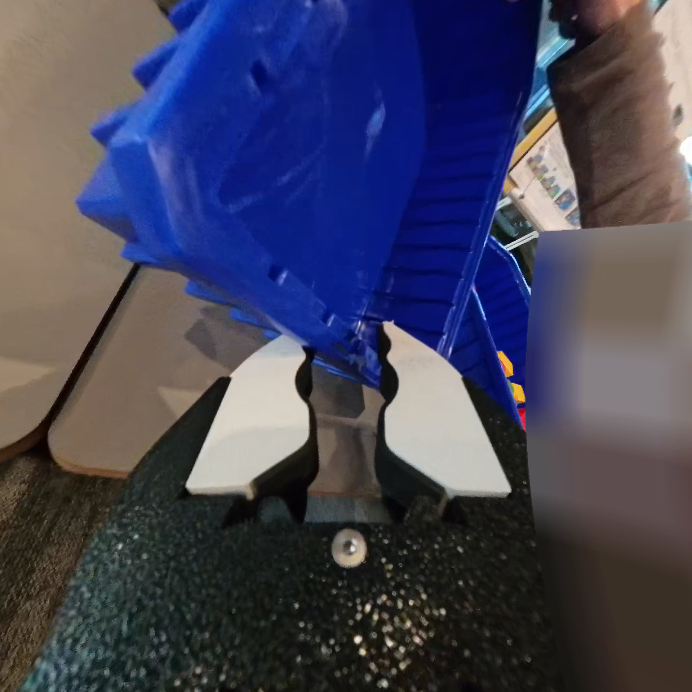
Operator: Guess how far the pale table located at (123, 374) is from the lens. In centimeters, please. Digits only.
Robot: 18.9
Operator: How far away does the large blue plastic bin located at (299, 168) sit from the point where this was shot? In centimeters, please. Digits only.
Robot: 19.4
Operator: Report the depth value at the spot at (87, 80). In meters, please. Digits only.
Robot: 0.258
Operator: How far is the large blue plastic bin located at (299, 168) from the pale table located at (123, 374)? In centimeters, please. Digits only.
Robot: 17.8
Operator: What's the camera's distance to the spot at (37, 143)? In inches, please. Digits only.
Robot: 8.3
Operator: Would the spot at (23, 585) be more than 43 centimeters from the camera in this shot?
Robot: yes
